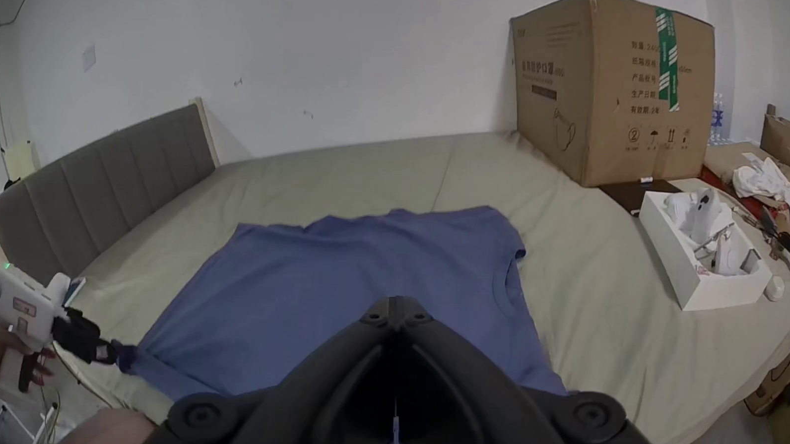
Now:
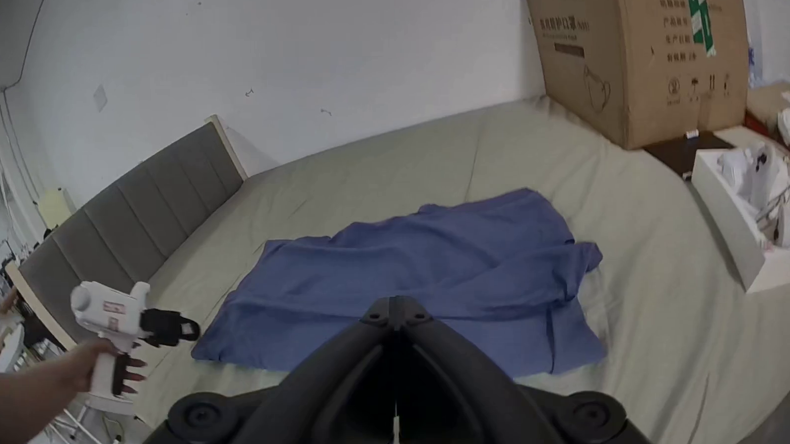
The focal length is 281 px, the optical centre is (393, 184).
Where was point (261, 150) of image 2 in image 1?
[239, 140]
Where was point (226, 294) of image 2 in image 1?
[193, 267]
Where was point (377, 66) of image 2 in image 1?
[365, 79]
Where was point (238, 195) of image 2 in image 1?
[209, 180]
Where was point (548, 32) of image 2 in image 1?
[527, 74]
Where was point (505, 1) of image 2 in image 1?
[494, 40]
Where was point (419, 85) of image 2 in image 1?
[400, 103]
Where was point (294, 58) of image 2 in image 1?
[288, 57]
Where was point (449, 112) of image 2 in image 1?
[425, 133]
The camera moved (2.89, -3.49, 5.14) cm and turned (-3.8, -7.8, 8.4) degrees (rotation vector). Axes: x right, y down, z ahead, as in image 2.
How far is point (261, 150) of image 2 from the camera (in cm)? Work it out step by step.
Same point in image 1: (239, 140)
Lens distortion: too large to triangulate
Depth: about 132.1 cm
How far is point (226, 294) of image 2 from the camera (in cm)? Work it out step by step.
Same point in image 1: (193, 267)
Lens distortion: too large to triangulate
Depth: about 53.0 cm
